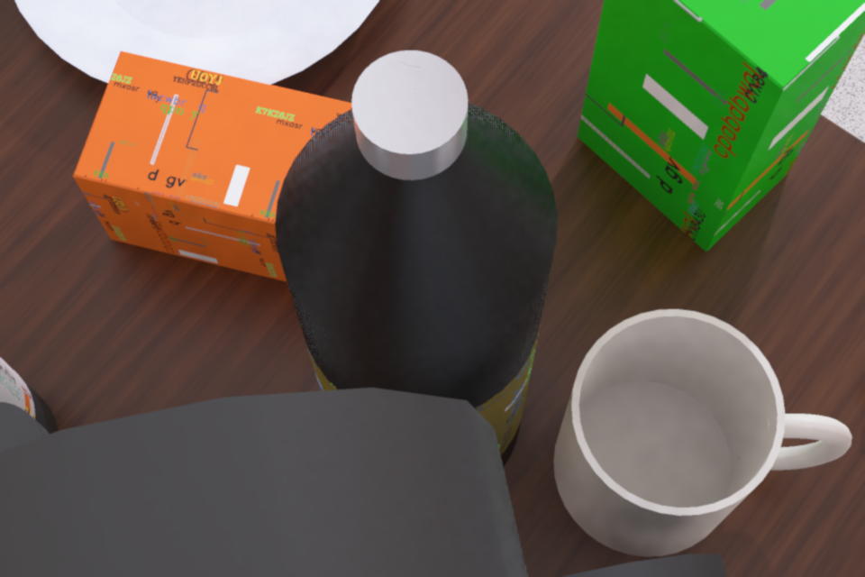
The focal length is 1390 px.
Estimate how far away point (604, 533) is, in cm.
60.8
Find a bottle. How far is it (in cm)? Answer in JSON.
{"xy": [420, 243], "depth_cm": 38.8}
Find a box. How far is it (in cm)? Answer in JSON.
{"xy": [196, 160], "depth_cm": 61.3}
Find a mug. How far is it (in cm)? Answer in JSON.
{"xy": [676, 432], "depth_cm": 64.2}
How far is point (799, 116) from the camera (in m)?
0.593
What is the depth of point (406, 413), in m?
0.223
